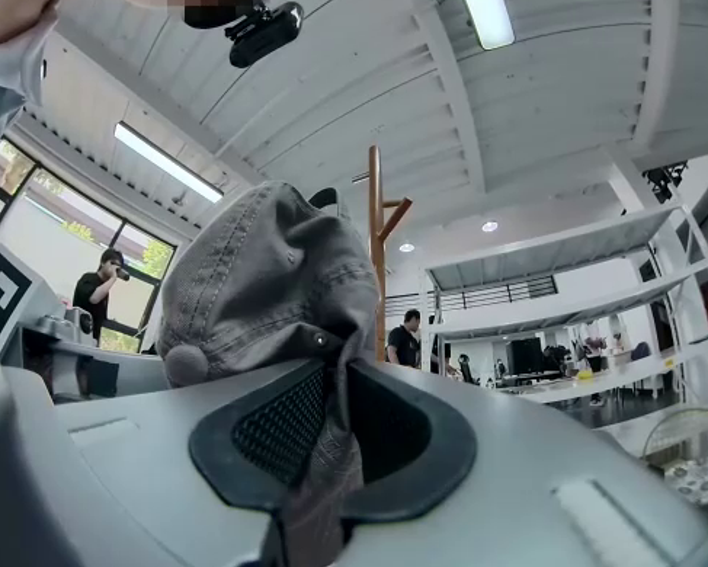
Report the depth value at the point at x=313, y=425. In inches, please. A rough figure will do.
4 inches.

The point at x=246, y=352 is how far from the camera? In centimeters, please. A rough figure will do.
10 centimeters.

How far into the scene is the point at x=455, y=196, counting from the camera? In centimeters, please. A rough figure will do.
211 centimeters.

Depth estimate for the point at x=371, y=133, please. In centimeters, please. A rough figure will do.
157 centimeters.

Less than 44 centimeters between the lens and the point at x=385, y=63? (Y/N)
N.

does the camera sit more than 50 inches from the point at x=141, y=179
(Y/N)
Y.

